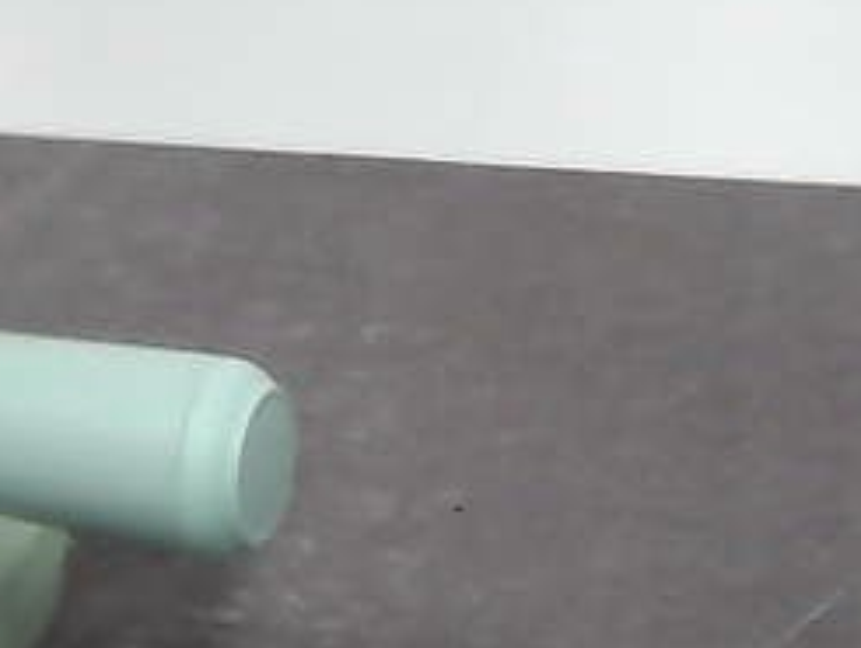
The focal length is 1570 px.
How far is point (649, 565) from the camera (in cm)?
43.1
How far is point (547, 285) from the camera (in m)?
0.611
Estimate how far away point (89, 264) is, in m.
0.617
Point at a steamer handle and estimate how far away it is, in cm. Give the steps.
Position in the image: (26, 429)
Edge pixels: (6, 513), (29, 335)
Apparent size = √((29 - 6)² + (513 - 335)²) = 179 px
Physical size ≈ 2.9 cm
Distance from the camera = focal length × physical size / apparent size = 1570 × 2.9 / 179 = 25.4 cm
